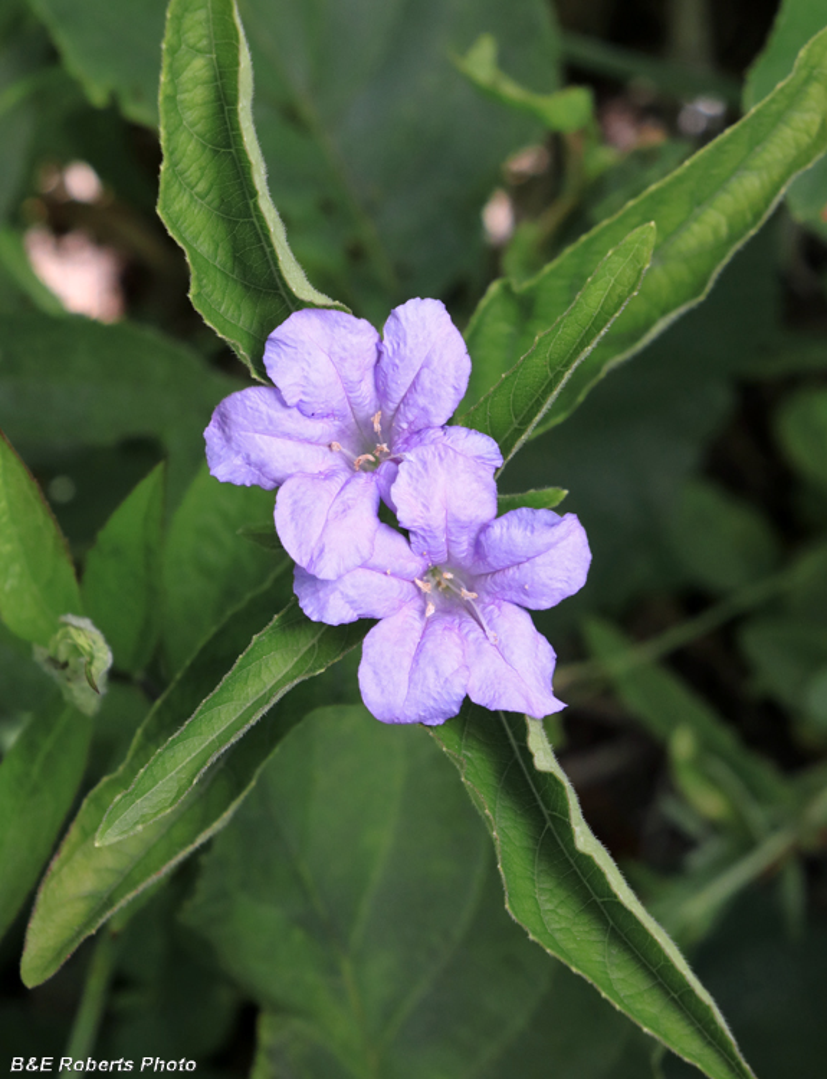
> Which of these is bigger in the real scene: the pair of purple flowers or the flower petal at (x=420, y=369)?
pair of purple flowers
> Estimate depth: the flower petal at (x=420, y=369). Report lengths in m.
0.221
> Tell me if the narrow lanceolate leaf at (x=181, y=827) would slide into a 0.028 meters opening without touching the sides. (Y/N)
Y.
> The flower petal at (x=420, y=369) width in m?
0.014
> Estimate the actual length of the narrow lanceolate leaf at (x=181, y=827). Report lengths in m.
0.070
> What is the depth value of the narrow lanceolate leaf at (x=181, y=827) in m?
0.222
